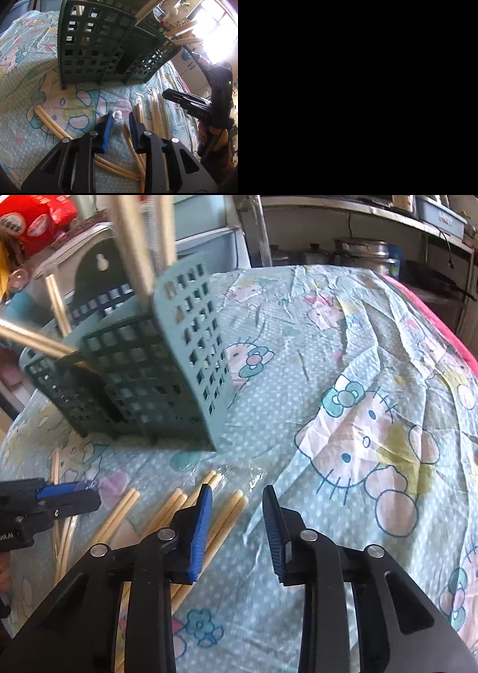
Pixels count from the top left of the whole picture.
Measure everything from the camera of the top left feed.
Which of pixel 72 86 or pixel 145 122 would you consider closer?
pixel 72 86

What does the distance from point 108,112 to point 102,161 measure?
2.62 inches

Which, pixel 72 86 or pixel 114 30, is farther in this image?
pixel 72 86

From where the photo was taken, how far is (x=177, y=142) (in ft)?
0.196

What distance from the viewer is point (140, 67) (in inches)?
5.68

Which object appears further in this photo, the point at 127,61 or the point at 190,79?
the point at 190,79

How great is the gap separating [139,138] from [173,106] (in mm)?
183

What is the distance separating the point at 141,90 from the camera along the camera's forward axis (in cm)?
17.6

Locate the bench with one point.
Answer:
(22, 89)

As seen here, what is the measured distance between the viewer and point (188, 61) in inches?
41.25

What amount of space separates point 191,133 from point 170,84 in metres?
0.175

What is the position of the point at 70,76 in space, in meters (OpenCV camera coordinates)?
(-0.060, -0.023, 0.103)

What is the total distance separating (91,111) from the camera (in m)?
0.113

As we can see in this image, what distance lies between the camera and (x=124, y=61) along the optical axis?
12.2 cm

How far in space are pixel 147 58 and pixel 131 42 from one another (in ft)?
0.150

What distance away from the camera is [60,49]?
0.063 meters

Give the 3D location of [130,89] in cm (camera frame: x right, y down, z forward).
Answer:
(2.1, -0.9, 16.4)

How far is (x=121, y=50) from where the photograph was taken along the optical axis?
3.76 inches
